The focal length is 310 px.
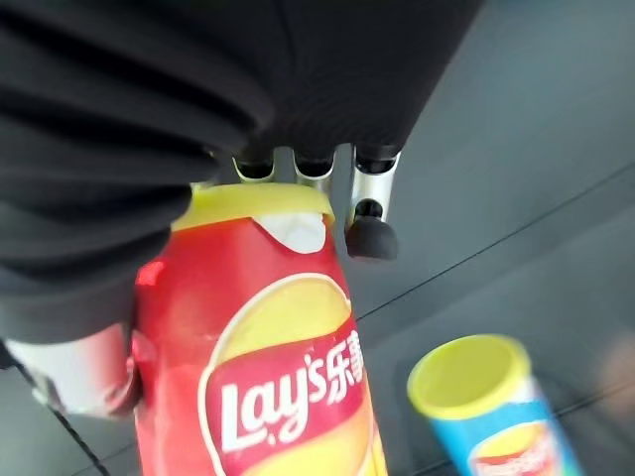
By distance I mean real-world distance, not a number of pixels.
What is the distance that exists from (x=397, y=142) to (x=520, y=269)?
32.2 centimetres

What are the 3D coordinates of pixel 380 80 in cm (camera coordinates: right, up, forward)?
(1.5, 3.4, 6.1)

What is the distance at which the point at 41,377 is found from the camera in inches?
2.48

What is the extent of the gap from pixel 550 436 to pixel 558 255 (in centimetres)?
20.2

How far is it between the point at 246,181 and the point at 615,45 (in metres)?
0.372

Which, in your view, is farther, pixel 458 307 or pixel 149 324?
pixel 458 307

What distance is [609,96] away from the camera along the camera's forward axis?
0.281 meters

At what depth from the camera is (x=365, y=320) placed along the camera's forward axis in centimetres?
37.9

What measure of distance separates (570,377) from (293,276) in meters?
0.418

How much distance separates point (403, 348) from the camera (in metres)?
0.377

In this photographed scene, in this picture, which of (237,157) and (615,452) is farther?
(615,452)

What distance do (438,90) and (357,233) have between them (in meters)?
0.264

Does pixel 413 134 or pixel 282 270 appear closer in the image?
pixel 282 270

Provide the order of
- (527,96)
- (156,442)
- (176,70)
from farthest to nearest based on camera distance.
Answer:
(527,96)
(156,442)
(176,70)

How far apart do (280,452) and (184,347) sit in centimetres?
3.3

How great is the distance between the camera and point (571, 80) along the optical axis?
284 mm

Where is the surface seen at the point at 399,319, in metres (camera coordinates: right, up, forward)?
(0.115, -0.078, 0.370)

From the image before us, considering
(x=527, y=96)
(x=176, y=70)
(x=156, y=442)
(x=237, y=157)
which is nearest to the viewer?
(x=176, y=70)

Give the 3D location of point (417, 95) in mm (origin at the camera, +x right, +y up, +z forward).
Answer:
(25, 34, 67)

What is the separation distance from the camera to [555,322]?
1.101 feet

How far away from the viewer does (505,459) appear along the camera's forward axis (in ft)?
0.631

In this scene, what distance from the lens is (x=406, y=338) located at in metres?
0.374

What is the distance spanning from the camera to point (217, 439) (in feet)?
0.233
